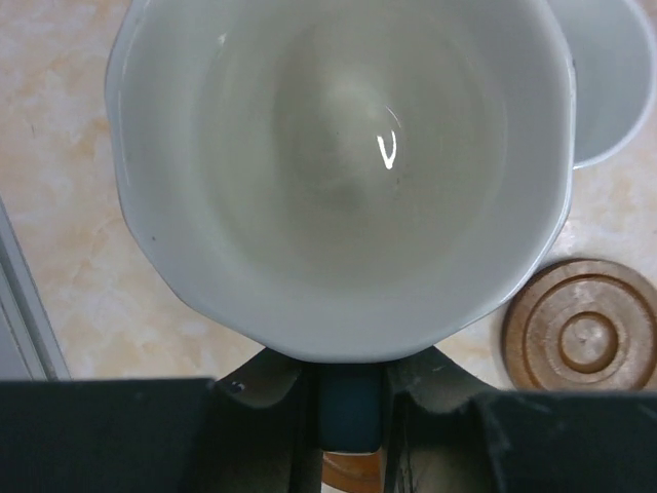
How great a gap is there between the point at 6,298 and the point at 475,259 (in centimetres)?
37.7

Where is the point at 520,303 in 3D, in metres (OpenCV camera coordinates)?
(0.124, 0.037, 0.277)

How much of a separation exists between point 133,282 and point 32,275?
6.7cm

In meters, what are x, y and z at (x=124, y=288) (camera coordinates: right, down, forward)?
(-0.133, 0.027, 0.296)

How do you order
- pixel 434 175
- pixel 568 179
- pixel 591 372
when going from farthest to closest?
1. pixel 591 372
2. pixel 434 175
3. pixel 568 179

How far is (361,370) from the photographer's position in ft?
0.32

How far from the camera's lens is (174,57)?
86 millimetres

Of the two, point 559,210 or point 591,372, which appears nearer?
point 559,210

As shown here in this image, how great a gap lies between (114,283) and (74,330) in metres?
0.04

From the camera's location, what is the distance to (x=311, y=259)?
0.10 meters

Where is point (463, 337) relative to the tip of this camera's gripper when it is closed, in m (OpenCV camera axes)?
(0.081, 0.041, 0.140)

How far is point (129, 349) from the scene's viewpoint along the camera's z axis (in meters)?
0.30

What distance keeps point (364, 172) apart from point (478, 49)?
0.04 m

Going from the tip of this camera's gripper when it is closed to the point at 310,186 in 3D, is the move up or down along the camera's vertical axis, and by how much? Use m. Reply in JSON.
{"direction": "up", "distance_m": 0.034}

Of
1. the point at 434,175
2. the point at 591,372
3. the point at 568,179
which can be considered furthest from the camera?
the point at 591,372

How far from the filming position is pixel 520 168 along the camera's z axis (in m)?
0.09

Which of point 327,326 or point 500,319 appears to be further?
point 500,319

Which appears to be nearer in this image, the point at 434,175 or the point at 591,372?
the point at 434,175

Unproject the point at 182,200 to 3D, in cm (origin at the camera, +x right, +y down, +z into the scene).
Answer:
(-2.9, -0.9, 9.0)

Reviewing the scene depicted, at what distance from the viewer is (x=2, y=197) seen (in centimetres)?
29.7

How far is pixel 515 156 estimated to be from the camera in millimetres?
86

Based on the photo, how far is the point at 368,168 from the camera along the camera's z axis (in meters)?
0.11

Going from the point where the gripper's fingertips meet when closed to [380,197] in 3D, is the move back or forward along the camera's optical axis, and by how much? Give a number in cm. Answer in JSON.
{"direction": "back", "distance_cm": 4.1}

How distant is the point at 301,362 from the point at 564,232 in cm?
25.4

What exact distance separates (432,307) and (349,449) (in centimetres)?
3.5

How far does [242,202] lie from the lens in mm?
99

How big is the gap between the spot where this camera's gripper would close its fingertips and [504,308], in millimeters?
176
